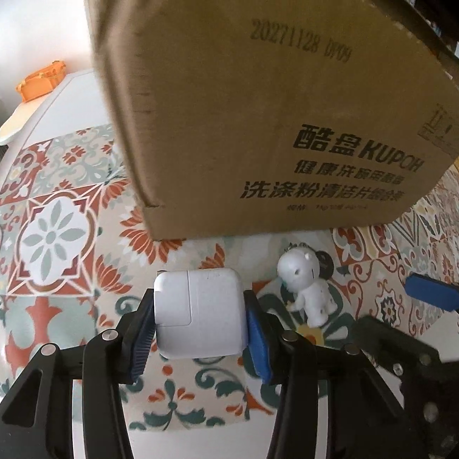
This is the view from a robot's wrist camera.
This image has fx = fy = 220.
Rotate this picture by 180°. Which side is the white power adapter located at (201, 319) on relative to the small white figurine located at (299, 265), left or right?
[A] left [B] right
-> B
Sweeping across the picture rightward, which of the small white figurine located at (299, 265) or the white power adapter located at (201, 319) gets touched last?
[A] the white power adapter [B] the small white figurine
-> B
